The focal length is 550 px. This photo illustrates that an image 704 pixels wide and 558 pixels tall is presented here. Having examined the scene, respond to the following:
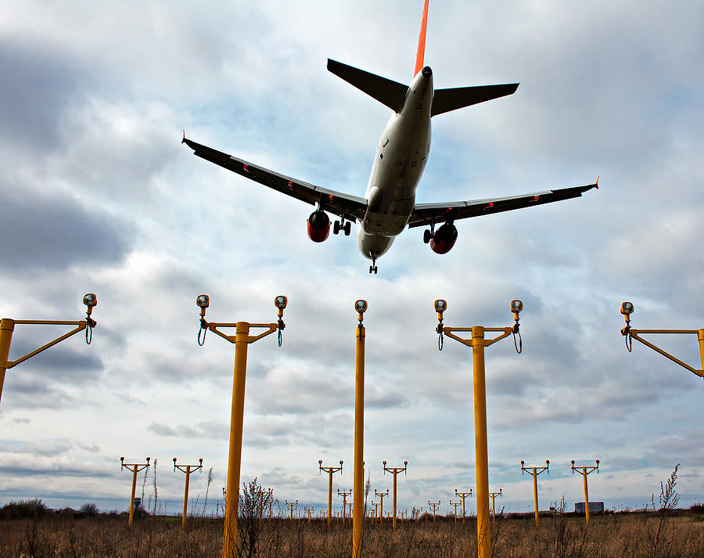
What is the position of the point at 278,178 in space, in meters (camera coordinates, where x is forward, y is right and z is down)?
(22.78, -3.01, -4.12)

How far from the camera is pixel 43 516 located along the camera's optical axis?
3619 cm

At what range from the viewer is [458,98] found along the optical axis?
64.0ft

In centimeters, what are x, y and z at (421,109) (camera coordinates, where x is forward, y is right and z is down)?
(1784, 223, -547)

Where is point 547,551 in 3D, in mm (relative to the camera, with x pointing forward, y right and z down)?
(13398, 4738, 6582)

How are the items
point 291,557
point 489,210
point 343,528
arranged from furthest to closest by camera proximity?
point 343,528 → point 489,210 → point 291,557

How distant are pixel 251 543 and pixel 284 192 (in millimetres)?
19793

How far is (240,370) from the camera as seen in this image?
11531 millimetres

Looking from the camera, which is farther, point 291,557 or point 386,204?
point 386,204

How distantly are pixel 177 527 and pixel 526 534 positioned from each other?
17.3m

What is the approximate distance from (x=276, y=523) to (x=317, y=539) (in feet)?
44.7

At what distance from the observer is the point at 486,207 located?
24891 mm

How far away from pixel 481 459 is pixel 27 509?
1720 inches

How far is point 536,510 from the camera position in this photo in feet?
115

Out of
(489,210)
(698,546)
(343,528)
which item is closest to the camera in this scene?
(698,546)

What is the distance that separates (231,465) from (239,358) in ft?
7.07

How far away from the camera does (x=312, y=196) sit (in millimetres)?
24406

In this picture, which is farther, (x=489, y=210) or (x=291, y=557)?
(x=489, y=210)

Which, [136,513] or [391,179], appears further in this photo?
[136,513]

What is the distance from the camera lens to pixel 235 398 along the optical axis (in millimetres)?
11219

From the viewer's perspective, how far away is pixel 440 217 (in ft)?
83.6

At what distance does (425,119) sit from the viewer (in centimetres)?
1817

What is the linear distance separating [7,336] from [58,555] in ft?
28.1
